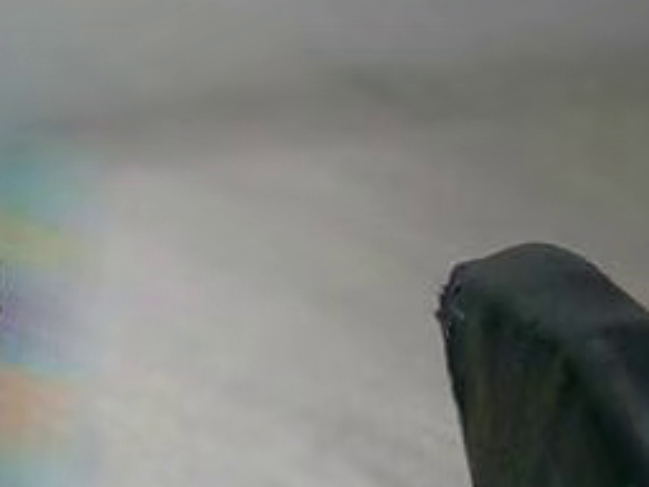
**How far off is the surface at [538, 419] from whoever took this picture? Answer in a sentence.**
Seen from the camera, the surface at [538, 419] lies at a depth of 8.4 centimeters.

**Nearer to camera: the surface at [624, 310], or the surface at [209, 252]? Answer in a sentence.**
Looking at the surface at [624, 310] and the surface at [209, 252], what sits nearer the lens is the surface at [624, 310].

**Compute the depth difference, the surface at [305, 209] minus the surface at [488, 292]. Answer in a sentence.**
From the camera, the surface at [305, 209] is more distant than the surface at [488, 292] by 71.8 centimeters.

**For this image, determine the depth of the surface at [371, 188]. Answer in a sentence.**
The surface at [371, 188] sits 83.8 centimeters from the camera.

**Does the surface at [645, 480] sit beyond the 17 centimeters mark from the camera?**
No.

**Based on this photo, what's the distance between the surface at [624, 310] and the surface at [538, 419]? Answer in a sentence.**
The distance from the surface at [624, 310] to the surface at [538, 419] is 1.1 centimeters.

